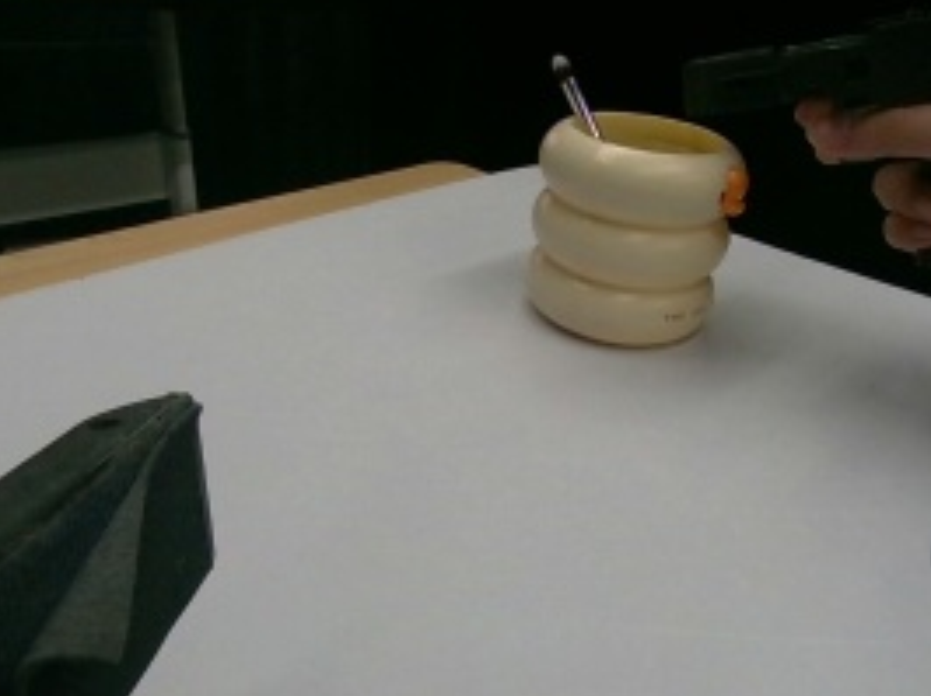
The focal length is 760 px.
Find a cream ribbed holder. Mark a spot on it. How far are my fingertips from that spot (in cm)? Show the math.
Where the fingertips would meet: pixel (562, 439), depth ≈ 11.4 cm
Cream ribbed holder: pixel (638, 201), depth ≈ 34.6 cm
Ahead = object depth - fingertip depth = 34.6 - 11.4 = 23.2 cm
Right of the fingertips ≈ 5.5 cm
Down from the fingertips ≈ -9.3 cm
Straight-line distance = sqrt(ahead^2 + right^2 + down^2) = sqrt(23.2^2 + 5.5^2 + (-9.3)^2) = 25.6 cm
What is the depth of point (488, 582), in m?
0.250
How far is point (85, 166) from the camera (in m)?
1.579
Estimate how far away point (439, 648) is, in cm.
22.5
